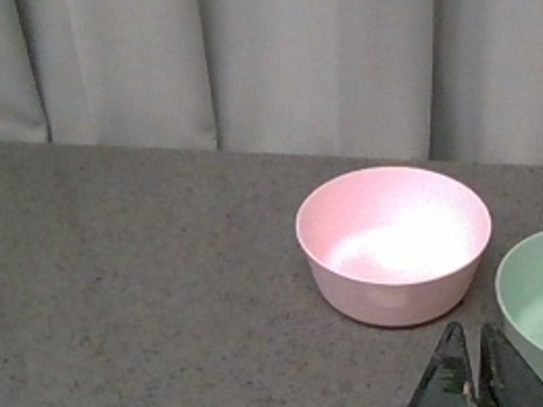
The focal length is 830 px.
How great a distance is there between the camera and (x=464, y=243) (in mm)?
523

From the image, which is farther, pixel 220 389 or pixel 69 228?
pixel 69 228

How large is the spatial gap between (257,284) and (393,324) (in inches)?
3.86

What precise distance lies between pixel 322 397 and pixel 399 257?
0.129 metres

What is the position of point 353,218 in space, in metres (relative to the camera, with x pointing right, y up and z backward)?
(0.057, -0.010, -0.564)

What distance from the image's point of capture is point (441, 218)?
550 millimetres

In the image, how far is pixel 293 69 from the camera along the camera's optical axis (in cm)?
63.4

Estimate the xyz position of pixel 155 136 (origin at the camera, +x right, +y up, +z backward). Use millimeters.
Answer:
(-92, 55, -693)

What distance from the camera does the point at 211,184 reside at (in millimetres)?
647

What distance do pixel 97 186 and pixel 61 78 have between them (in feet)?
0.323

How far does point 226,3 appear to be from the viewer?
62.0cm

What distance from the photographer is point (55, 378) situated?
490mm

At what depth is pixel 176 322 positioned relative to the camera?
0.519 metres

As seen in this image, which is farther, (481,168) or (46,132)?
(46,132)

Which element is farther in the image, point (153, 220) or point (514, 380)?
point (153, 220)

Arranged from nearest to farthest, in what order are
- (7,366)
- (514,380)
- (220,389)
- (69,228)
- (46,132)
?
(514,380)
(220,389)
(7,366)
(69,228)
(46,132)

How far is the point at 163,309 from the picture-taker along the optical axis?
529 millimetres

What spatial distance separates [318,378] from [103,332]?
136 mm

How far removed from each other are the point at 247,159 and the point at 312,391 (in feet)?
0.836

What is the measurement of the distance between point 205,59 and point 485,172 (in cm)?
23.4

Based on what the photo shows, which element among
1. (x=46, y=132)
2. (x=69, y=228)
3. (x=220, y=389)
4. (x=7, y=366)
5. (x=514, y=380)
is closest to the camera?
(x=514, y=380)

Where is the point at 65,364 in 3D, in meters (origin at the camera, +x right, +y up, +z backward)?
(-0.116, -0.091, -0.500)

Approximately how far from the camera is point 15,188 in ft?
2.172
